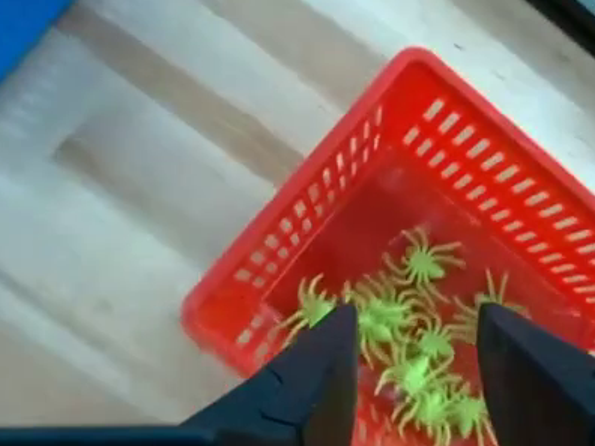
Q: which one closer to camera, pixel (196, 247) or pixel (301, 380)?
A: pixel (301, 380)
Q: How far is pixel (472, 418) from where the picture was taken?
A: approx. 192 mm
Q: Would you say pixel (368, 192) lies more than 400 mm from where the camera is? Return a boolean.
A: false
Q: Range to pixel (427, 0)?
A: approx. 216 mm
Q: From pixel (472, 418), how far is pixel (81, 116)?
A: approx. 199 mm
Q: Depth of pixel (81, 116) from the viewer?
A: approx. 208 mm
